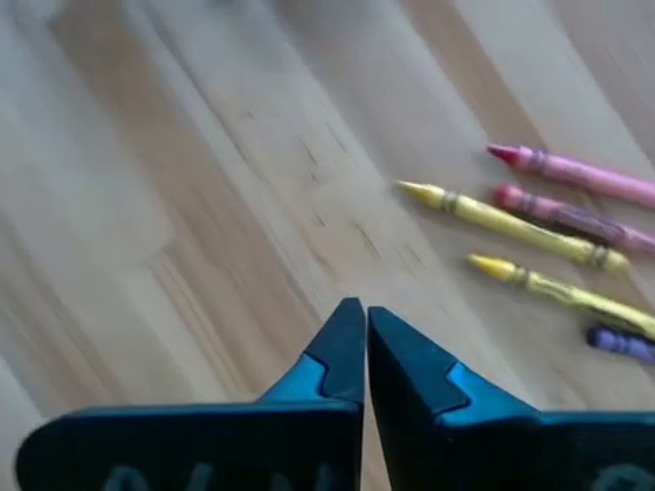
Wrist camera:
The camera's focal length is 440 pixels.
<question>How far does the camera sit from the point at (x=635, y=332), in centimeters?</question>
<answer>Approximately 17 cm</answer>
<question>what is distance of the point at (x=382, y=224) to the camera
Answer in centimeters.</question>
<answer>Approximately 19 cm</answer>
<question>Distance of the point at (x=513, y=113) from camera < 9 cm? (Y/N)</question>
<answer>N</answer>
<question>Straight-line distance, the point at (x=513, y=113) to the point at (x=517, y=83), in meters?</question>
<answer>Approximately 0.01 m</answer>
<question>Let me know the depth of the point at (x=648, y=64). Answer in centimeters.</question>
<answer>Approximately 16 cm</answer>
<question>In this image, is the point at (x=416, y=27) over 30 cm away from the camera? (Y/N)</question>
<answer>N</answer>
